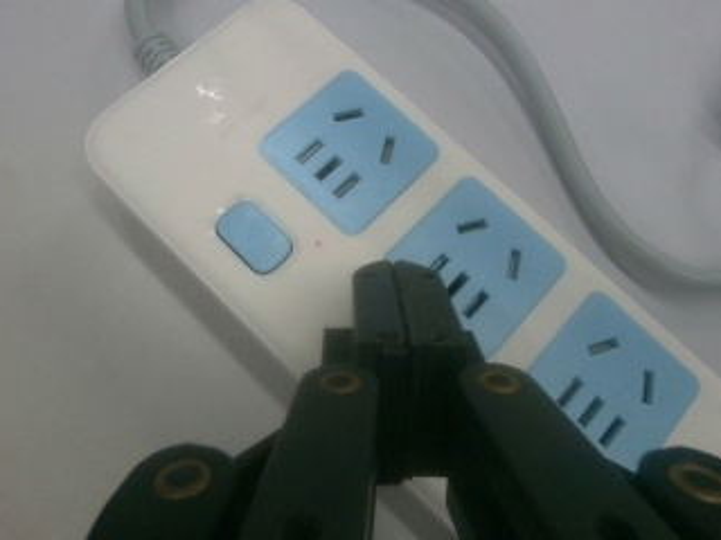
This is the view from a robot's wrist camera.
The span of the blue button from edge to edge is 1.1 cm.
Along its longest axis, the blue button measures 1.8 cm.
